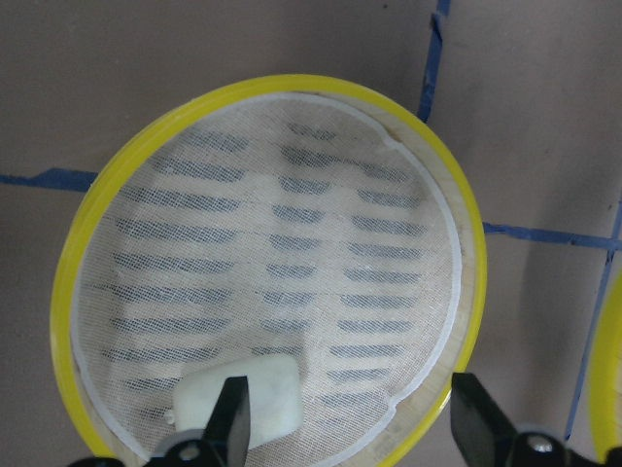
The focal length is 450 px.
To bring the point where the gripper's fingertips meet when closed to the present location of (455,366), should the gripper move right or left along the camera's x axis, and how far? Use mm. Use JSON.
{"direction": "right", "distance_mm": 71}

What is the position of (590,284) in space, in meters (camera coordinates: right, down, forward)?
(0.250, 0.044, 0.406)

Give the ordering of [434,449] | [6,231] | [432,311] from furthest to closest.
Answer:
[434,449] > [432,311] > [6,231]

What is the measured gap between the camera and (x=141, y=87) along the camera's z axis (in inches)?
8.78

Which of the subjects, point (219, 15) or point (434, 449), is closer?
point (219, 15)

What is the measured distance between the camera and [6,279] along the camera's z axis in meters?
0.214

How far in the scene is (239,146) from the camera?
223 millimetres

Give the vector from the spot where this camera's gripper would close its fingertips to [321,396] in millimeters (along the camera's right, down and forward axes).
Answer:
(-8, 38, 108)

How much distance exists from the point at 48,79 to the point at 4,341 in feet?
0.415

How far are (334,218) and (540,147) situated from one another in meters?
0.195

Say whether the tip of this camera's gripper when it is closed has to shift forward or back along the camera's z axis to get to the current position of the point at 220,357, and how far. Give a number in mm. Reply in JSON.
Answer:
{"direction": "forward", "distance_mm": 83}

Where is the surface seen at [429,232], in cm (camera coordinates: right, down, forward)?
(6.9, -0.2, 26.9)

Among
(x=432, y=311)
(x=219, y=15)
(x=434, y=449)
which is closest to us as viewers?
(x=219, y=15)

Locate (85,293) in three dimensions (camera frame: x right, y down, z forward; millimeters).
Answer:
(-100, 26, 198)

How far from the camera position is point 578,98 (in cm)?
35.6

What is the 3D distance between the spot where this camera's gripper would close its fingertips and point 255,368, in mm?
86

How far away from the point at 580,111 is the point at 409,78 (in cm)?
16.9

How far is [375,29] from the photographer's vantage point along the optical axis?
27.1 cm

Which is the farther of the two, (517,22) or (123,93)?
(517,22)

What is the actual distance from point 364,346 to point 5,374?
0.629 feet

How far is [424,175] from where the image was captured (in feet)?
0.835

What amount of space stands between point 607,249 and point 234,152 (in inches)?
14.21

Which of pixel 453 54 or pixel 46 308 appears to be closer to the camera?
pixel 46 308

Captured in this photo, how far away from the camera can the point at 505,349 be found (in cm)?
37.3

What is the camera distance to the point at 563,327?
1.311 feet

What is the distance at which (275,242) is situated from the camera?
9.74 inches

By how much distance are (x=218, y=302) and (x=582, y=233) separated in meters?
0.322
